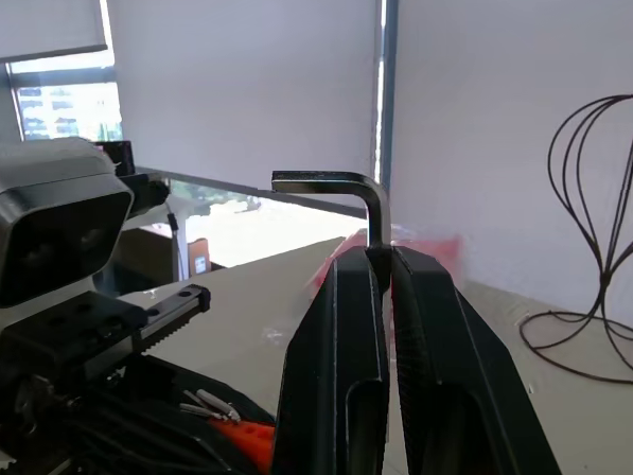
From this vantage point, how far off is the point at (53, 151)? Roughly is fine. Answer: 5 inches
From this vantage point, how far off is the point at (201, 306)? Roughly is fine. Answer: 7 inches
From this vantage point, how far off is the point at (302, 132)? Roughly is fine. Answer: 38 inches
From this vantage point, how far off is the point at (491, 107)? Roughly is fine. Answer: 28 inches
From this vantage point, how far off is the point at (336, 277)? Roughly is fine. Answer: 3 inches
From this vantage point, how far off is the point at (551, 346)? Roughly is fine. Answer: 20 inches
